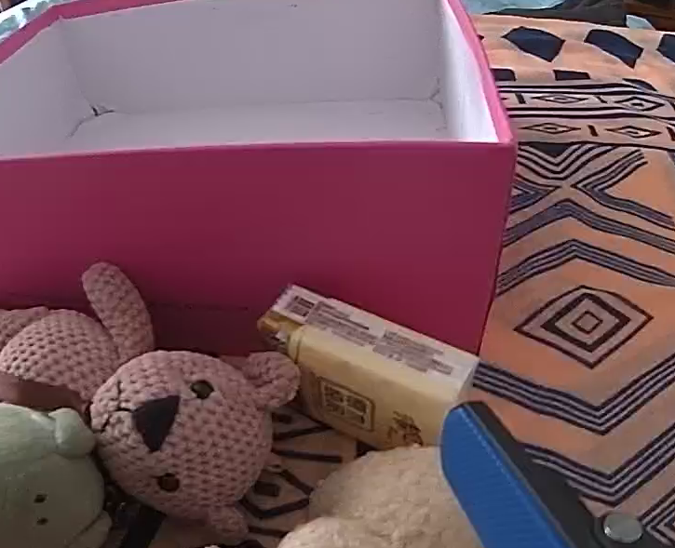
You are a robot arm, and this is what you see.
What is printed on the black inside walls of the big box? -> The inside walls of the box are white, not black, and look plain.
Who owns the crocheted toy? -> Can't tell from the photo.
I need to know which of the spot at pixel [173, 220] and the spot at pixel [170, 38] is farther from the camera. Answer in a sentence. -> Of the spot at pixel [173, 220] and the spot at pixel [170, 38], the camera is farther from the spot at pixel [170, 38].
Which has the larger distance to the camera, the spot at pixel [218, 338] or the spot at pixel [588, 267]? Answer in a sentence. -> Checking the spot at pixel [218, 338] against the spot at pixel [588, 267], the farther from the camera turns out to be the spot at pixel [588, 267].
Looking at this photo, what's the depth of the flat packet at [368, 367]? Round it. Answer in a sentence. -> The z-distance from the camera to the flat packet at [368, 367] is 18 centimetres.
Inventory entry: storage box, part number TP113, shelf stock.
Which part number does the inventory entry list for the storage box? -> The entry lists part number TP113.
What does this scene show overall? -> An open pink box with a white interior sits on a patterned orange and dark fabric. In front of it are a crocheted pink toy, a pale green toy, a fuzzy cream item and a yellowish packet. A blue gripper part reaches in from the lower right.
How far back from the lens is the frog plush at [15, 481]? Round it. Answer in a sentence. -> Measured from the camera, the frog plush at [15, 481] is 13 centimetres away.
